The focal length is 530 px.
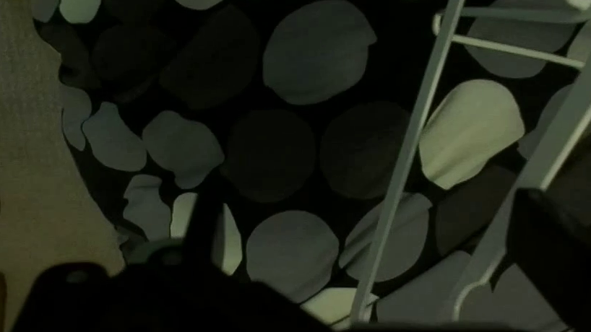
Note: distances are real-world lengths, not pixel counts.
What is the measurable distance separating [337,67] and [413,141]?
82 millimetres

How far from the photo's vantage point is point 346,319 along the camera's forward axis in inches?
17.39

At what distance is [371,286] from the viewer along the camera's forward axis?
42.6 cm

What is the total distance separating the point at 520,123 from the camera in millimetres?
419

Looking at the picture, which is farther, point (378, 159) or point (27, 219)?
point (27, 219)

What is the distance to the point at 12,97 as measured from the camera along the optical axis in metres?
1.114

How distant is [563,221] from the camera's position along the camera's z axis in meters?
0.141

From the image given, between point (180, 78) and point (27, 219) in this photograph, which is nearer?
point (180, 78)

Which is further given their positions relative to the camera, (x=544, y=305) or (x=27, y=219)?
(x=27, y=219)

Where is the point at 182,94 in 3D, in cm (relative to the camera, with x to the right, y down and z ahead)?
(-8.8, -5.5, 40.4)

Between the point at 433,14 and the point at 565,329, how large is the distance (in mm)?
287

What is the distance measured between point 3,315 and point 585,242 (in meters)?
1.428

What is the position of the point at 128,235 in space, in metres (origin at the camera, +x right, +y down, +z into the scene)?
(-0.187, 0.078, 0.587)

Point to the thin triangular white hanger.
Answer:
(588, 94)

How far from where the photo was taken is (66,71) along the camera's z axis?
48.5cm

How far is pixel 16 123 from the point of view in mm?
1135

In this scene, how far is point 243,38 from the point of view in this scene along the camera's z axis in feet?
1.240

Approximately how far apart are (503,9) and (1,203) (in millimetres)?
1174
